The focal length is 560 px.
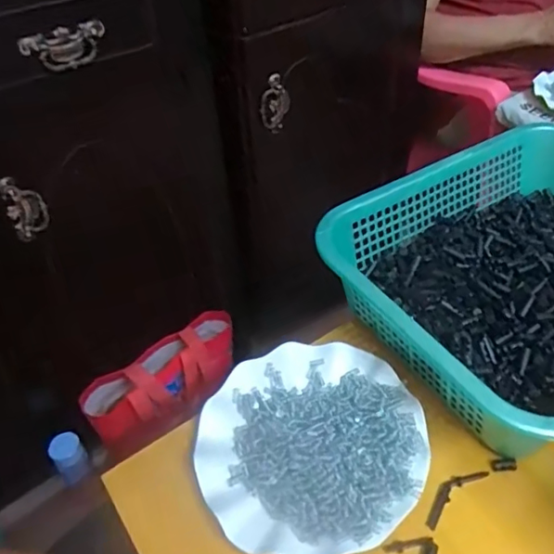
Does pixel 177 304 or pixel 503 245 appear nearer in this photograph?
pixel 503 245

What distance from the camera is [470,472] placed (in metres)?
0.455

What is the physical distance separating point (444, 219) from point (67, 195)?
48.3 cm

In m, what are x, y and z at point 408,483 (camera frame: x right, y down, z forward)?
(0.101, 0.155, 0.431)

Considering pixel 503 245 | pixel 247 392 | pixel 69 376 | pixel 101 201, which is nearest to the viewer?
pixel 247 392

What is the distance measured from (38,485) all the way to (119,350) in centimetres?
28.2

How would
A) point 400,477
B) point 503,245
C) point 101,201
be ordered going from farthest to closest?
point 101,201 → point 503,245 → point 400,477

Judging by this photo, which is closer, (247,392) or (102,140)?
(247,392)

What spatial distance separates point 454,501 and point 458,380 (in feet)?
0.303

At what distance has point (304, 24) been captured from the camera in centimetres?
72.8

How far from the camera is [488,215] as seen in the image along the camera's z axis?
0.633 meters

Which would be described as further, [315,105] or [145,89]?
[315,105]

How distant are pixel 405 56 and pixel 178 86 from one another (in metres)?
0.413

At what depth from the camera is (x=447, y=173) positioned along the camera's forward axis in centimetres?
60.4

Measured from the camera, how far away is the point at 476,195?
0.644 metres

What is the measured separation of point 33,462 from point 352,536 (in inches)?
28.85

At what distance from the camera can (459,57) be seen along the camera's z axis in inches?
38.86

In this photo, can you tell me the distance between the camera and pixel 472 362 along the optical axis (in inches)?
18.48

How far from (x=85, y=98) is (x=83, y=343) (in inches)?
15.34

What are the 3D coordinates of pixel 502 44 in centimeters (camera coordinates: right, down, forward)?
(42.8, -44.2, 99.4)

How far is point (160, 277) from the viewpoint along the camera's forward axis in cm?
92.6

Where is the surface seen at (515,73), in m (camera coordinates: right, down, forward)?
(0.453, -0.386, 0.997)

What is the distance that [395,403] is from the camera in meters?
0.483
